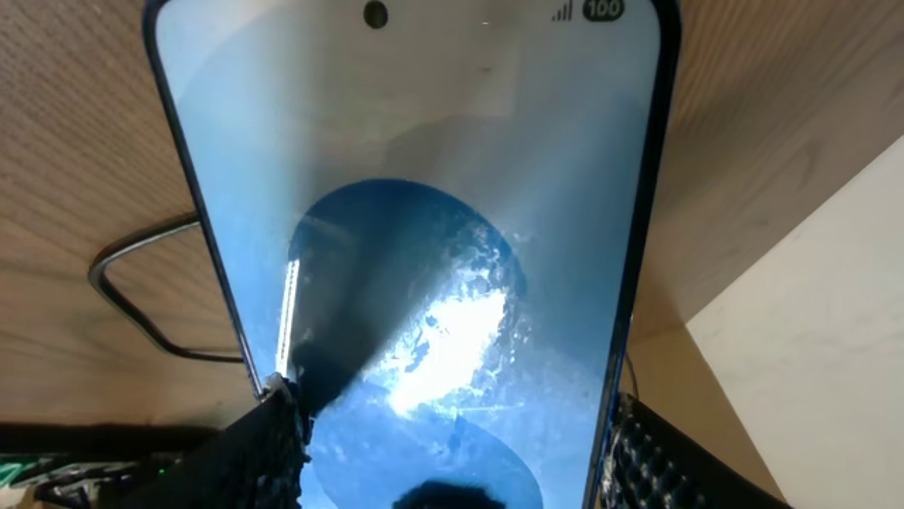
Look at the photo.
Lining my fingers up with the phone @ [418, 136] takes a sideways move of 5 millimetres left.
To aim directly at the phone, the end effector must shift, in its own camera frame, up.
